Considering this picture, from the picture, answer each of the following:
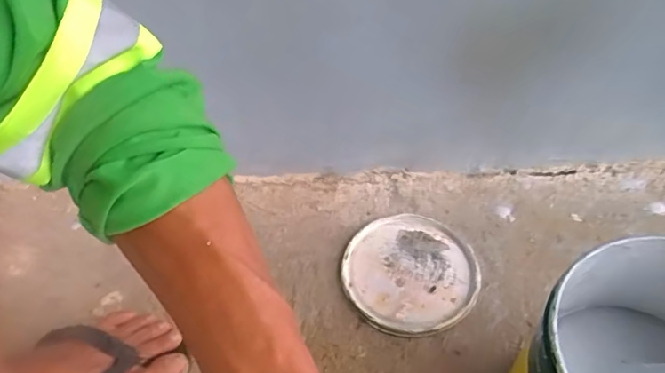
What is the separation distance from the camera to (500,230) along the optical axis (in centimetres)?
60.3

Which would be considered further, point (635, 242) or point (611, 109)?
point (611, 109)

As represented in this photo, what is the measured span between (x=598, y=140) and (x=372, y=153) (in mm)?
276

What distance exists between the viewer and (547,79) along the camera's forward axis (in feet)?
1.692

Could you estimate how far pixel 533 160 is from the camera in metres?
0.629

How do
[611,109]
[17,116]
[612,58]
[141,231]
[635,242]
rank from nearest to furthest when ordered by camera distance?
[17,116] < [141,231] < [635,242] < [612,58] < [611,109]

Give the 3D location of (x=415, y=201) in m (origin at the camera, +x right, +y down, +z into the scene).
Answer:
(0.107, 0.019, 0.640)

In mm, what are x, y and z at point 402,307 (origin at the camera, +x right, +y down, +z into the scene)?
(76, 131, 538)

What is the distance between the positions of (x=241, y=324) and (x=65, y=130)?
133mm

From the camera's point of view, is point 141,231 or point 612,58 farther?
point 612,58

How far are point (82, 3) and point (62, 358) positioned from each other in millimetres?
370

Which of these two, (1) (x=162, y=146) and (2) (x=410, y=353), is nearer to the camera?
(1) (x=162, y=146)

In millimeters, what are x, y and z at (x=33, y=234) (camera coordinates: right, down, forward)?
(-382, 62, 634)

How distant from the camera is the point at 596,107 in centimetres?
56.5

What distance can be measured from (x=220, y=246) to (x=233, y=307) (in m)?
0.031

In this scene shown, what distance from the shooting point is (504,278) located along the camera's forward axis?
1.845 ft

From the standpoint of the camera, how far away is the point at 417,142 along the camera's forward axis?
600mm

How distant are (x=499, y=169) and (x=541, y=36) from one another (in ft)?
0.700

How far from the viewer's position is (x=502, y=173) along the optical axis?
64.3cm

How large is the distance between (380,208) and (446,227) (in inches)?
3.40

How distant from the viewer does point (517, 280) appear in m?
0.559

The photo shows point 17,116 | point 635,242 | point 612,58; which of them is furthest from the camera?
point 612,58

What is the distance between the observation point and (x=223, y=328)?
0.230 metres
